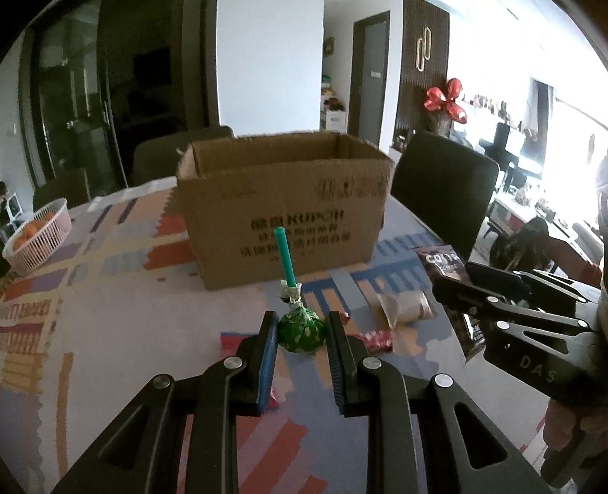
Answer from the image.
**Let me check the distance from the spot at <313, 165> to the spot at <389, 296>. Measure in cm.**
17.0cm.

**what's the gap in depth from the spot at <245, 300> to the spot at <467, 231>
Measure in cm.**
33.6cm.

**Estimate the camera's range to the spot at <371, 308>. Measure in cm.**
27.3cm.

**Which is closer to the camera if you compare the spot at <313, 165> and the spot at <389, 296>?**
The spot at <313, 165>.

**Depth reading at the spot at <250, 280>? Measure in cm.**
29.2cm.

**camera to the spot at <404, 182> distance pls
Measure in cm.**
79.8cm.

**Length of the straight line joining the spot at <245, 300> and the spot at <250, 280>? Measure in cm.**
2.7cm.

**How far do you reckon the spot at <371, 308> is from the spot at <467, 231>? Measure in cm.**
55.9cm.

